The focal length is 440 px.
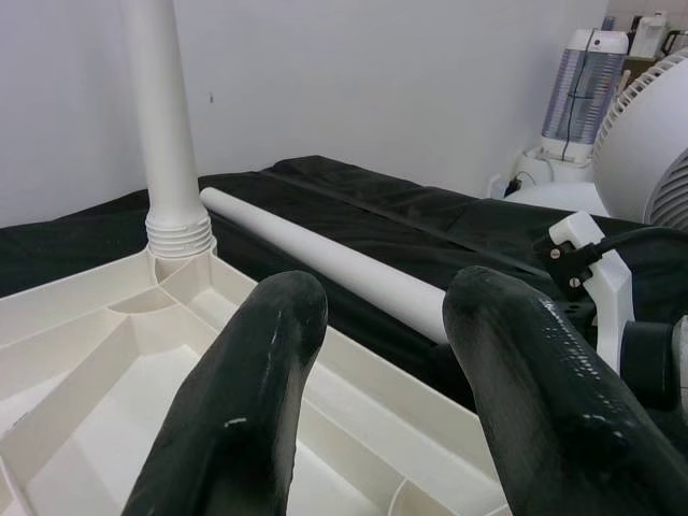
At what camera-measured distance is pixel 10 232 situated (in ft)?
1.50

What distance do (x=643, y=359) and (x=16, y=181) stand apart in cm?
58.9

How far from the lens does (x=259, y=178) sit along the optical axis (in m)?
0.68

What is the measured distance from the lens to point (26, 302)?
31.1cm

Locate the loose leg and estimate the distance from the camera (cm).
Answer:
(324,253), 41.2 cm

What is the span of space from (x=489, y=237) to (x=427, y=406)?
319 millimetres

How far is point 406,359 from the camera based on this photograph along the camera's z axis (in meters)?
0.33

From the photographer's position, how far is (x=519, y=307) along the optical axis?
0.07 m

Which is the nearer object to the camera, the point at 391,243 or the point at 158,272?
the point at 158,272

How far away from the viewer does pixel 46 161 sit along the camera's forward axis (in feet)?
1.59

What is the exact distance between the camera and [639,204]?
0.59 m

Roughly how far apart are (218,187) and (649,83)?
59.6 centimetres

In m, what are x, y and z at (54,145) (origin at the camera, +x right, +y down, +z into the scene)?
(-0.330, -0.124, 0.487)

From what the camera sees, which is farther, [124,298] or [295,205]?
[295,205]

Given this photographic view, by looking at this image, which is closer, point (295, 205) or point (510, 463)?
point (510, 463)

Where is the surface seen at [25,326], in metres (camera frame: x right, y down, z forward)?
(-0.236, 0.051, 0.316)

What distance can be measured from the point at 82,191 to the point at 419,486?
501 millimetres

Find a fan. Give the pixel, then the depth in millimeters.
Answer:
(644, 140), 562 millimeters

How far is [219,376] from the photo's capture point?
0.206 ft
